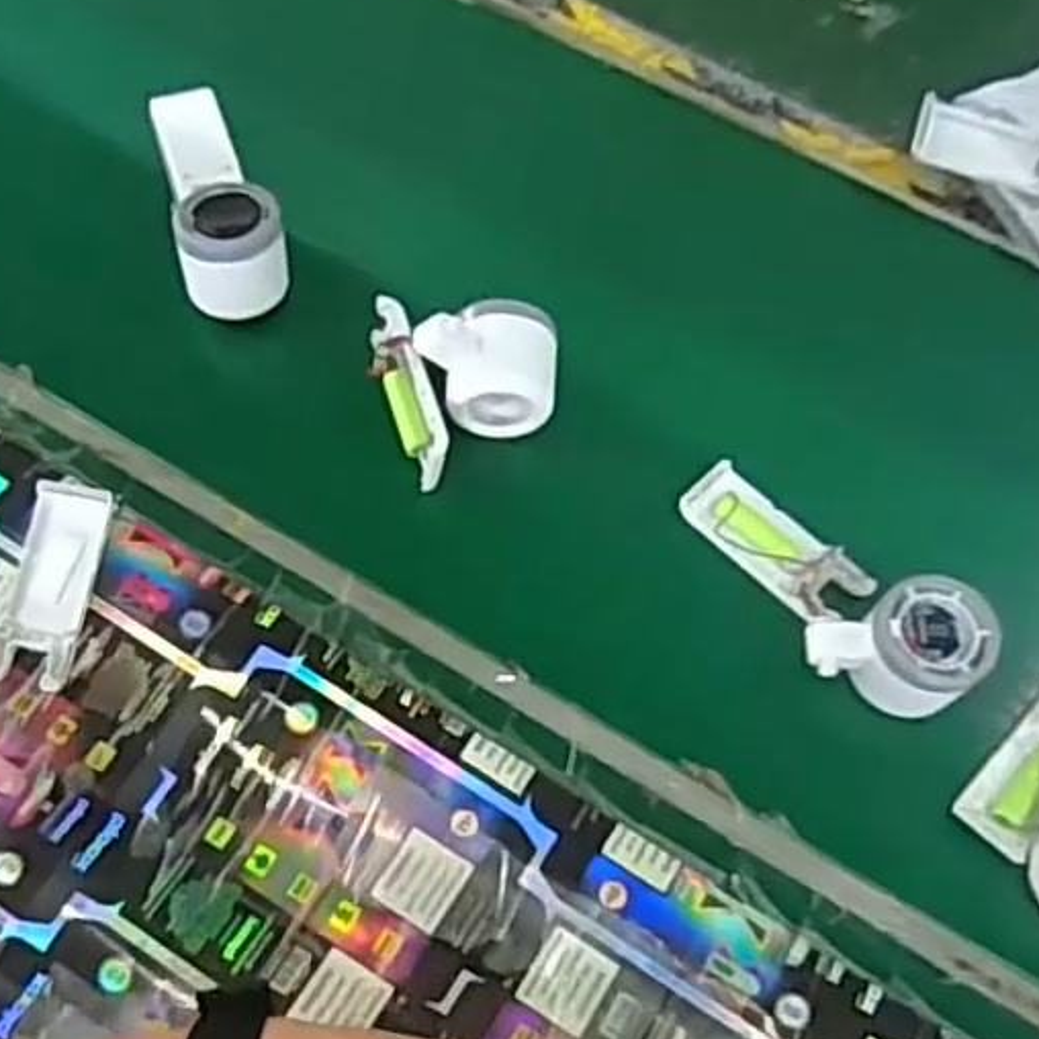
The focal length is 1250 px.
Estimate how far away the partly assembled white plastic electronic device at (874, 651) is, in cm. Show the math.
Edges: (677, 506), (995, 667)
Real span ≈ 18.5 cm
Span in the image = √((995 − 677)² + (667 − 506)²) = 356 px
Distance = focal length × real span / span in the image = 1250 × 18.5 / 356 = 65.0 cm
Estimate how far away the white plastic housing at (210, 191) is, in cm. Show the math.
Edges: (200, 88), (247, 323)
Real span ≈ 13.8 cm
Span in the image = √((247 − 200)² + (323 − 88)²) = 240 px
Distance = focal length × real span / span in the image = 1250 × 13.8 / 240 = 71.9 cm
